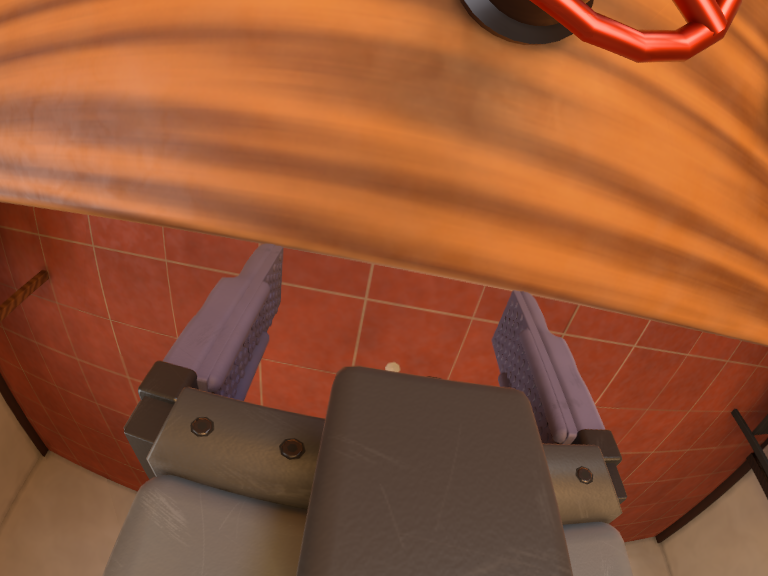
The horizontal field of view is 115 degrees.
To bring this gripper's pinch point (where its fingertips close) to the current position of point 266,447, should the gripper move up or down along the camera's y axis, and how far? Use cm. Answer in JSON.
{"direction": "down", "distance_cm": 2.6}

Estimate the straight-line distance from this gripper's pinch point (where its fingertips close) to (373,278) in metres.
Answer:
1.030

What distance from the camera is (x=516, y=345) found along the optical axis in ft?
0.452

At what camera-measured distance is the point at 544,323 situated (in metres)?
0.136

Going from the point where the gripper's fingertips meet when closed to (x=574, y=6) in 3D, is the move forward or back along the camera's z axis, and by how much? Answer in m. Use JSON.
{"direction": "back", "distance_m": 0.076}

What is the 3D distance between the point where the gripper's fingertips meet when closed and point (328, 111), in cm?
14.3

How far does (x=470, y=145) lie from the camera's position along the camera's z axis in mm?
236

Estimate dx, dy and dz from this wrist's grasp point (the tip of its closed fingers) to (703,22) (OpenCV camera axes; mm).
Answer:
(106, -95, -83)

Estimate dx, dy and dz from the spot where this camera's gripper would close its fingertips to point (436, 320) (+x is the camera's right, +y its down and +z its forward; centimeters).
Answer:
(17.0, 10.5, 110.2)

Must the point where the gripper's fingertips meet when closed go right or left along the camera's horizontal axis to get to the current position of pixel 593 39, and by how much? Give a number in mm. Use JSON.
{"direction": "right", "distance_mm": 61}

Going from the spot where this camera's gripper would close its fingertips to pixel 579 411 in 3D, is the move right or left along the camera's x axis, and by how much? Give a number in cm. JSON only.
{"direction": "right", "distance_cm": 5.2}

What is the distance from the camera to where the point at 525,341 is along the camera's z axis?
0.415ft

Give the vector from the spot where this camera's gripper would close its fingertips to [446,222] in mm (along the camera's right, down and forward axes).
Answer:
(40, -50, 108)

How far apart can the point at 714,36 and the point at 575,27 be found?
0.059 m

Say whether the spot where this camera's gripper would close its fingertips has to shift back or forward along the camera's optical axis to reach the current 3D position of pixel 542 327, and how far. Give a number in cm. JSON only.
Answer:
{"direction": "back", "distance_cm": 2.6}

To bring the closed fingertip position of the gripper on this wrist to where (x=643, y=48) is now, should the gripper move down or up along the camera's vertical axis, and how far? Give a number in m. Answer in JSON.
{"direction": "up", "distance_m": 0.080}

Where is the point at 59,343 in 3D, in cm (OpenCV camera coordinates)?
(-170.1, 29.1, 148.0)

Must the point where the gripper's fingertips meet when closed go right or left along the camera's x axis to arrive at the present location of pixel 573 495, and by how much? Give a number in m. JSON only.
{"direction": "right", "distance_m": 0.034}
